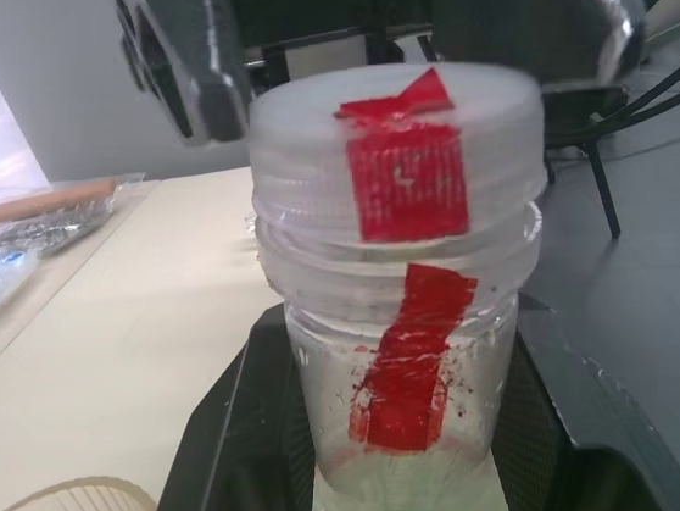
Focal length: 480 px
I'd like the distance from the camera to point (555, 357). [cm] about 6.2 centimetres
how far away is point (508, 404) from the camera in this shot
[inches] about 2.6 inches
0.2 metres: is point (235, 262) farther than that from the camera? yes
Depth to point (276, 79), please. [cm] about 11.0 centimetres
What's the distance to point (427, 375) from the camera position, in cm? about 5.9 centimetres
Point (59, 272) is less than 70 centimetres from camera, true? yes
